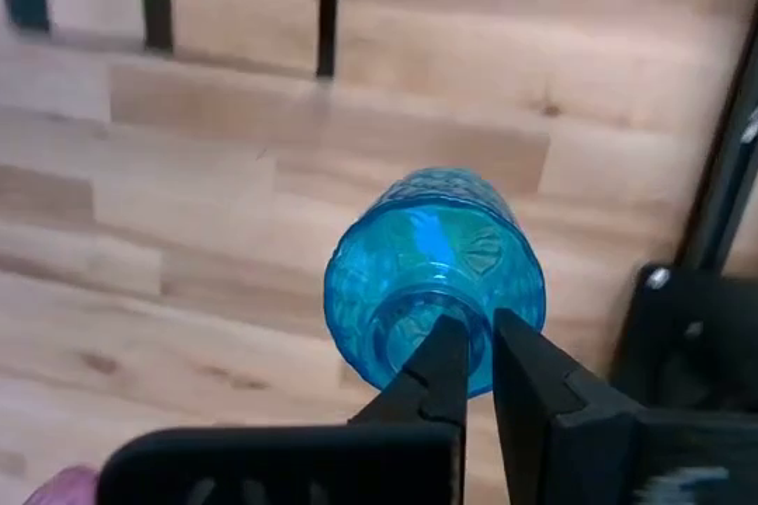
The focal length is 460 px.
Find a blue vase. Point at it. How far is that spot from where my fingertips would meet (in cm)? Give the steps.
Where the fingertips would meet: pixel (479, 331), depth ~ 10.9 cm
Blue vase: pixel (433, 258), depth ~ 11.4 cm
Ahead = object depth - fingertip depth = 11.4 - 10.9 = 0.5 cm
Right of the fingertips ~ -1.1 cm
Down from the fingertips ~ -1.7 cm
Straight-line distance = sqrt(ahead**2 + right**2 + down**2) = sqrt(0.5**2 + (-1.1)**2 + (-1.7)**2) = 2.1 cm
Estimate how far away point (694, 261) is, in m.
0.258
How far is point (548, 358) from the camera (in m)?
0.079
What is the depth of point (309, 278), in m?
0.319
